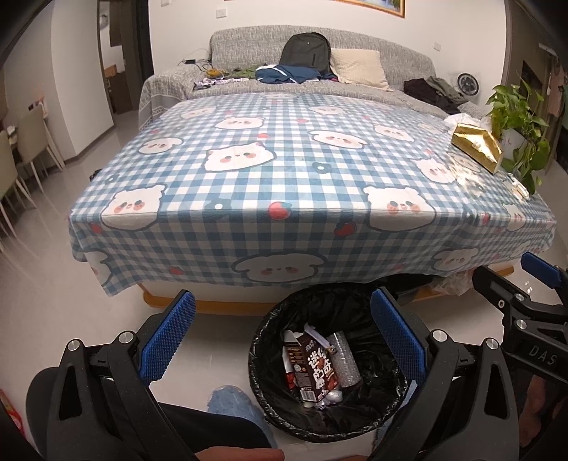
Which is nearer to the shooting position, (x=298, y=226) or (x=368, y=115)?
(x=298, y=226)

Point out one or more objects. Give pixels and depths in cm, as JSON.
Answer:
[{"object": "bin", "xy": [264, 400], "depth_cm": 25.2}]

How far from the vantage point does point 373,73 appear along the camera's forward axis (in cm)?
116.8

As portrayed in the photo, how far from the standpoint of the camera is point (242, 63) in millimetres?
1242

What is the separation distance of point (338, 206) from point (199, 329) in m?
0.557

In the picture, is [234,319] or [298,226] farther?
[234,319]

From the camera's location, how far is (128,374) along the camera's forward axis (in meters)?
0.046

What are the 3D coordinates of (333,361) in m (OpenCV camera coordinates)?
(0.117, 0.294, 0.427)

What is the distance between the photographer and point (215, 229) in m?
0.240

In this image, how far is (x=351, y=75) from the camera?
1.173 meters

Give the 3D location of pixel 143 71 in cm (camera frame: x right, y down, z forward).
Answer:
(-215.1, -252.2, 217.4)

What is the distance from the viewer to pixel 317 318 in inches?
17.38

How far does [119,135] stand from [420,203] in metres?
3.144

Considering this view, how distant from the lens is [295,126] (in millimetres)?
394

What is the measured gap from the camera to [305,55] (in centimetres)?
117.2

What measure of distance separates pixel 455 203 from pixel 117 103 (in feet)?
14.690

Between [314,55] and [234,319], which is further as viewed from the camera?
[314,55]

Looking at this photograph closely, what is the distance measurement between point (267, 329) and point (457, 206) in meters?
0.356
